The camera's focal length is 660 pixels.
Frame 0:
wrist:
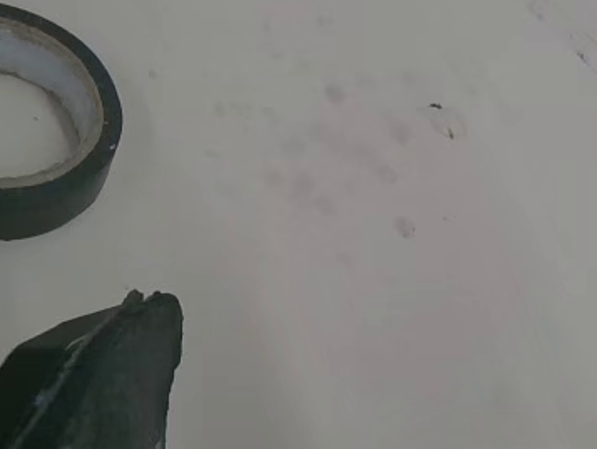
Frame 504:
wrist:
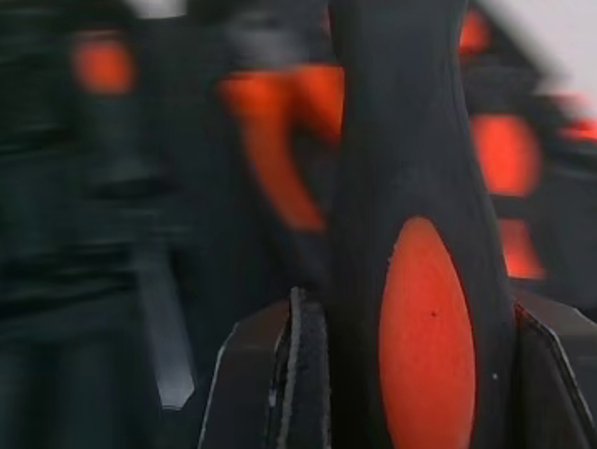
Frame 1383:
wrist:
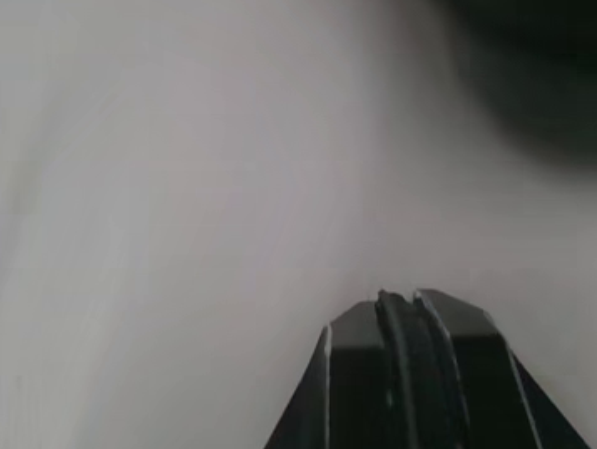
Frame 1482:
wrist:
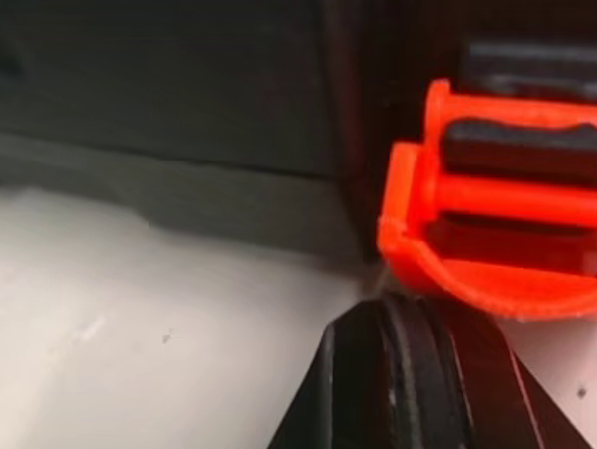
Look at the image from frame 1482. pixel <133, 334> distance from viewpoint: 11.6 centimetres
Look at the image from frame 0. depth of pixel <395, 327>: 19.3 centimetres
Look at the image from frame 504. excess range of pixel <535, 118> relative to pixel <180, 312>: 4.1 centimetres
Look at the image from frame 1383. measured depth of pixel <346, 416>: 6.5 centimetres
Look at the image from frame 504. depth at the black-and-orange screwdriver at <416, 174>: 8.5 centimetres
